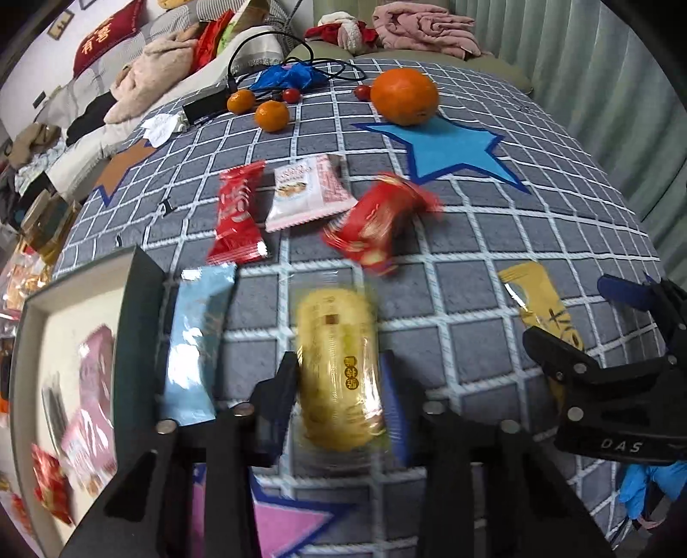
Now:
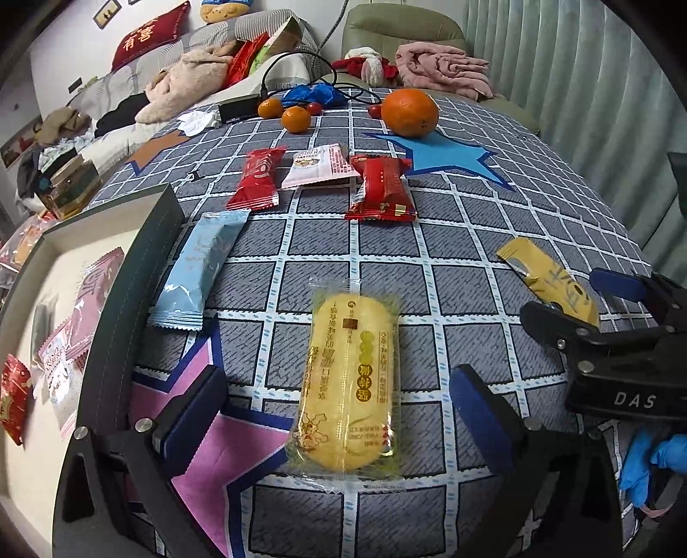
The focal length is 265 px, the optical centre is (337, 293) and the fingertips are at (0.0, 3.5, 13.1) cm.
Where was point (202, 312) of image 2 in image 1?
[213, 408]
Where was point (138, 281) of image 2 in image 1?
[136, 369]
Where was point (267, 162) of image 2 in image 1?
[245, 194]
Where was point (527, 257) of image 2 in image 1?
[532, 286]
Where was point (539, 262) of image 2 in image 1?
[544, 296]
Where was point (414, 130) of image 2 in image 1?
[412, 119]
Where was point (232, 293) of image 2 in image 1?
[239, 383]
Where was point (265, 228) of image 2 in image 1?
[256, 287]
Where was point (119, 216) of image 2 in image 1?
[95, 280]
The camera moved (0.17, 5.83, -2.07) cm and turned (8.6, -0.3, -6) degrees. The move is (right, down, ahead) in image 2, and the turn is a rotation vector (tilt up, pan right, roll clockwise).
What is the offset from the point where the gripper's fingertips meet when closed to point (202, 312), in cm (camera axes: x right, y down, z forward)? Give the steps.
In image 1: (213, 408)
Lens distortion: too large to triangulate
Estimated depth ≈ 12.1 cm
Right of the camera ≈ -6.8 cm
Down from the camera ≈ 1.0 cm
From the fingertips = (right, down, depth) - fingertips = (-6.8, 1.0, 12.1) - (0.0, 3.5, 13.1) = (-6.8, -2.5, -1.0) cm
Is that point where the fingertips would close? no
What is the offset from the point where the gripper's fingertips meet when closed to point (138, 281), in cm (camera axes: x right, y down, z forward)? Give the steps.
In image 1: (136, 369)
Lens distortion: too large to triangulate
Estimated depth ≈ 12.1 cm
Right of the camera ≈ -11.5 cm
Down from the camera ≈ -0.7 cm
From the fingertips = (right, down, depth) - fingertips = (-11.5, -0.7, 12.1) - (0.0, 3.5, 13.1) = (-11.5, -4.2, -1.0) cm
Is that point where the fingertips would close? no
